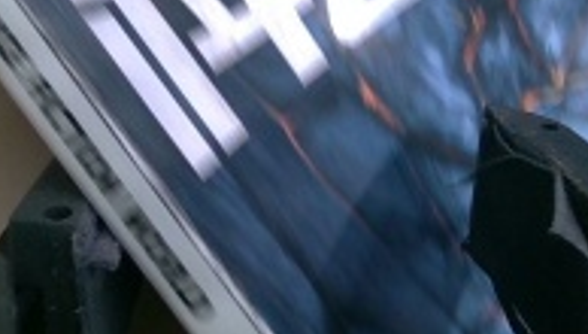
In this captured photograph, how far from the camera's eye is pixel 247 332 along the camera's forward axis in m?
0.061

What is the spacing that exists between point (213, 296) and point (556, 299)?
4.1 centimetres

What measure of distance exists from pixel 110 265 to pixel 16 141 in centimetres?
4.3

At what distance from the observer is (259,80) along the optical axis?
0.312 ft

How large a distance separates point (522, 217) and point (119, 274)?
0.163ft

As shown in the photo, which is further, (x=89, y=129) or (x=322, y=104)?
(x=322, y=104)

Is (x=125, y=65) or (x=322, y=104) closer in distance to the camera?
(x=125, y=65)

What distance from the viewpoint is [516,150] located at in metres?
0.086

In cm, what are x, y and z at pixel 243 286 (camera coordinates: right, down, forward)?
(-0.5, 1.1, 6.2)

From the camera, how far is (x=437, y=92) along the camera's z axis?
10.5cm

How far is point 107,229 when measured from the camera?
71 millimetres

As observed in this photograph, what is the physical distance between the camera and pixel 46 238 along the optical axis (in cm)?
6.5

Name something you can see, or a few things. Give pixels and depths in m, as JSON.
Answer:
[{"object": "magazine", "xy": [404, 62], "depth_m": 0.112}]

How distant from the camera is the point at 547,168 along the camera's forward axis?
0.263 ft

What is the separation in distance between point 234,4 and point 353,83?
0.079ft

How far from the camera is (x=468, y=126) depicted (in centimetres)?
10.4

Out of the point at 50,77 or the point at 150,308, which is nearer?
the point at 50,77

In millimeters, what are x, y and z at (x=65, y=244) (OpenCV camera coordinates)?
(-23, 8, 65)
